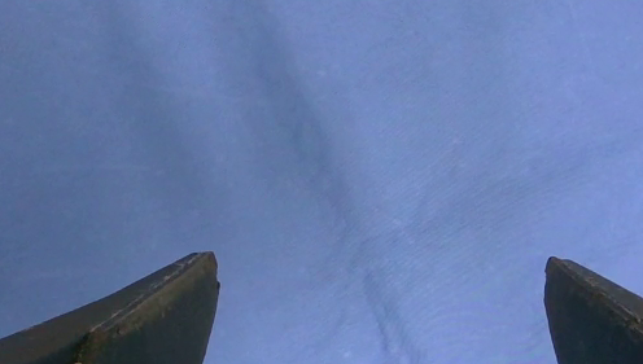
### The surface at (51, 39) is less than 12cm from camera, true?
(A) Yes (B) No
B

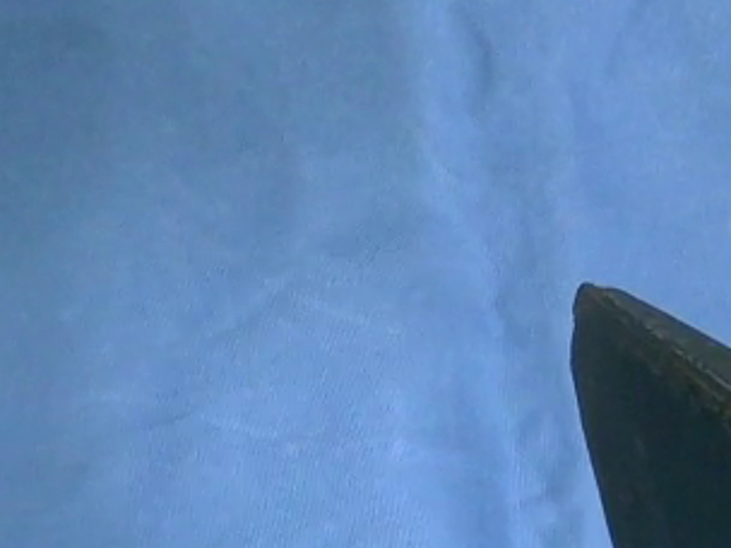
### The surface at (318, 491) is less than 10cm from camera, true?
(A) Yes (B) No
B

